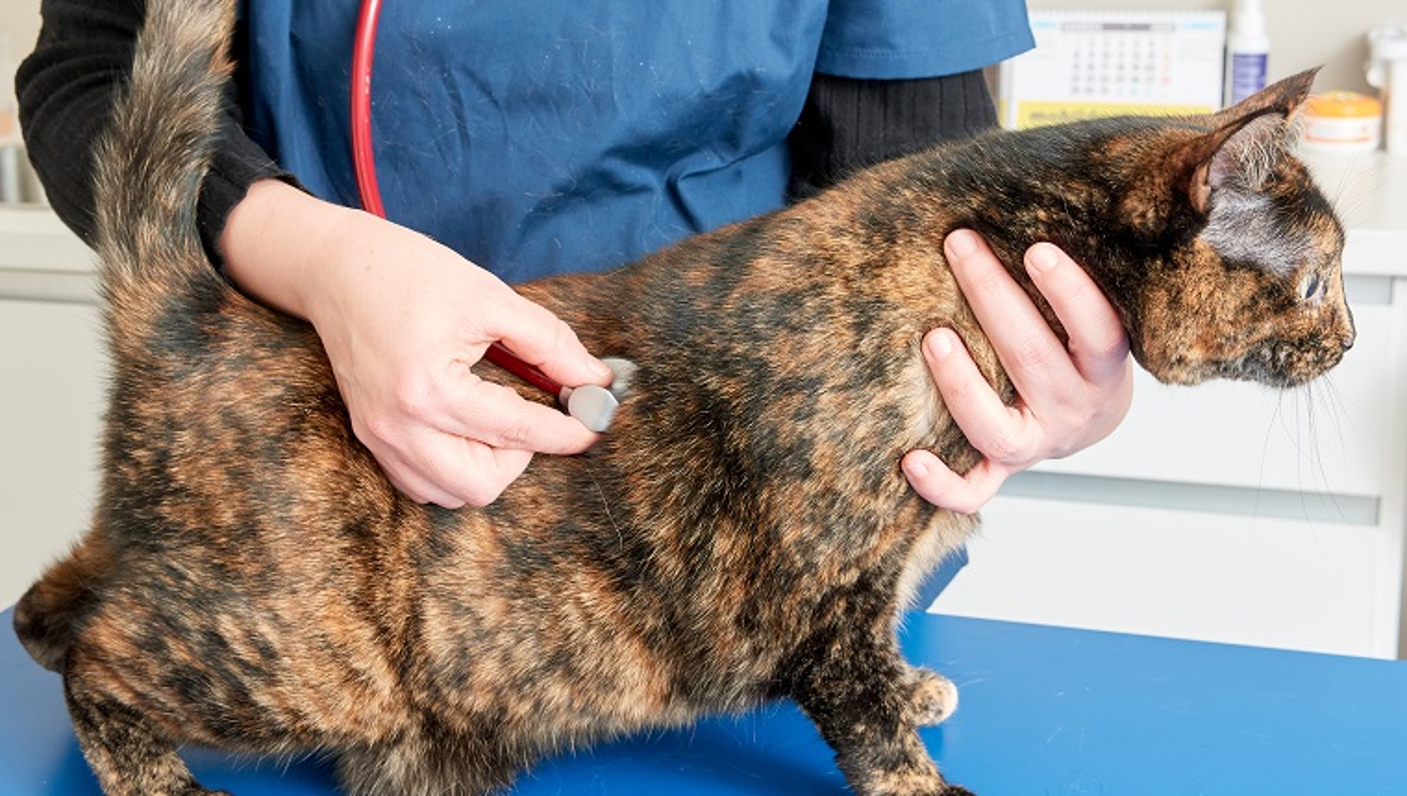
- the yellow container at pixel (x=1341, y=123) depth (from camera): 184.1 centimeters
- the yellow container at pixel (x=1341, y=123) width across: 6.5 centimeters
